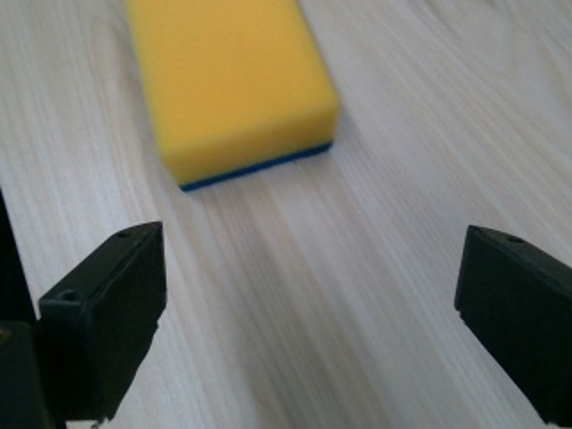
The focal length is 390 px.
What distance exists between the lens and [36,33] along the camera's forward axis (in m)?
0.197

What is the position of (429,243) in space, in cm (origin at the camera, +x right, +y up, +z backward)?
(5.9, -1.2, -16.2)

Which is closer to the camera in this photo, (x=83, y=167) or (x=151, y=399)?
(x=151, y=399)

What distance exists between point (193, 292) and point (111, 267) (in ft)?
0.284

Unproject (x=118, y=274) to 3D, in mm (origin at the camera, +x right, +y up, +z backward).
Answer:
(-31, -11, -72)

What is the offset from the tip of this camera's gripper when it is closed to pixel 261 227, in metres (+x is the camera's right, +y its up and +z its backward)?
(-0.015, 0.001, -0.052)

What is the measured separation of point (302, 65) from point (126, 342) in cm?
11.6

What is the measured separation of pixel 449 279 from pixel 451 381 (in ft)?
0.125

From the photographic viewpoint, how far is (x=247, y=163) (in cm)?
16.0

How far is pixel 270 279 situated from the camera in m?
0.158

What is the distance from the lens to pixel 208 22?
0.505 ft

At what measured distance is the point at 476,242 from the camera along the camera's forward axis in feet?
0.296

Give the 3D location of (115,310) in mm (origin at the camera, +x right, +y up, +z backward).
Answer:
(-31, -17, -69)

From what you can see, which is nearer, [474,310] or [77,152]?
[474,310]

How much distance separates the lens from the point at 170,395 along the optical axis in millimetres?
145

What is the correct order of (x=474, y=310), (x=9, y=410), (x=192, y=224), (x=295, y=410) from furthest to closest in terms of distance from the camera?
(x=192, y=224), (x=295, y=410), (x=474, y=310), (x=9, y=410)

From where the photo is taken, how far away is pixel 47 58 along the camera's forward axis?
192mm

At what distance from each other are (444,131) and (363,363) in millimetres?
107

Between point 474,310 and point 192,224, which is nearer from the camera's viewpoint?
point 474,310

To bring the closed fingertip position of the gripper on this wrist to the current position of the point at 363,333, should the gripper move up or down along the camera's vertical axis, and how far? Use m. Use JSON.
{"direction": "down", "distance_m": 0.040}

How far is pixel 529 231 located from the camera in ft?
0.538

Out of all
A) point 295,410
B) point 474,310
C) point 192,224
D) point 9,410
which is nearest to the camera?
point 9,410

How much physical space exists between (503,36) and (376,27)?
6.1cm

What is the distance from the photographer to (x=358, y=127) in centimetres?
17.8

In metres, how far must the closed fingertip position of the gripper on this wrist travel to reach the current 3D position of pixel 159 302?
0.044

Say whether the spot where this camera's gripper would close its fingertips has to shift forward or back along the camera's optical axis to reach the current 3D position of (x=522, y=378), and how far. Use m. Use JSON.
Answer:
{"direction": "back", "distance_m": 0.036}

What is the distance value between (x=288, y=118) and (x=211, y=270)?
6.8 cm
